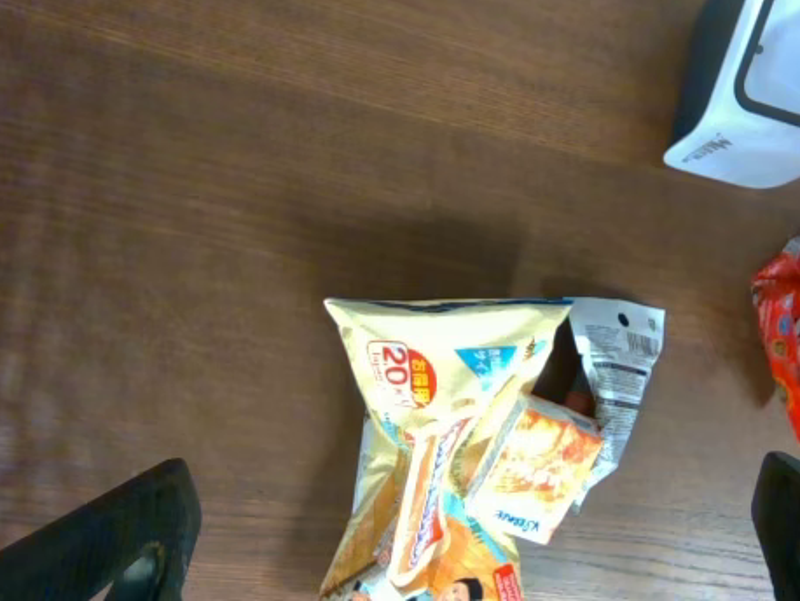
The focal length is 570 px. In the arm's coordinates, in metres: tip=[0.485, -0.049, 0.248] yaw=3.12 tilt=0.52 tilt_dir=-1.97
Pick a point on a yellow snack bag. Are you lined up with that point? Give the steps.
Yellow snack bag: at (446, 357)
Spot straight below the gripper: (399, 366)
Error right in the image ≈ 0.024 m
Error up in the image ≈ 0.004 m
Image right, in the arm's axes = (cos(yaw), sin(yaw)) = (cos(3.12), sin(3.12)) = (-1.000, 0.022)
Image up, in the arm's axes = (-sin(yaw), cos(yaw)) = (-0.022, -1.000)
Move = error right × image right + error up × image up = 0.024 × (-1.000, 0.022) + 0.004 × (-0.022, -1.000) = (-0.024, -0.003) m
New position = tip + move = (0.485, -0.049) + (-0.024, -0.003) = (0.461, -0.052) m
Length of the move = √((-0.024)² + (-0.003)²) = 0.024 m
Lined up (within 0.02 m)? 0.024 ≥ 0.02, so no
